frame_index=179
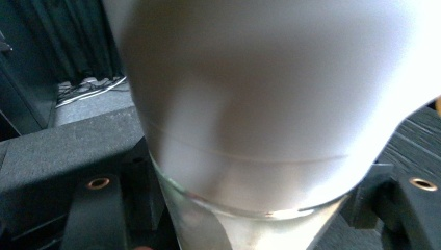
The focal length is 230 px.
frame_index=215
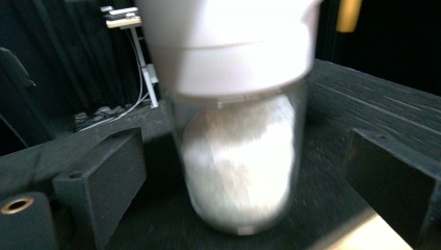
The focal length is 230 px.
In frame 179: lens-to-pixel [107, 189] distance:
2.5 inches
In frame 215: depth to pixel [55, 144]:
19.6 inches
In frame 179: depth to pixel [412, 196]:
2.5 inches
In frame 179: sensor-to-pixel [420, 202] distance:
2.4 inches
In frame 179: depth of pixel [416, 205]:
2.4 inches
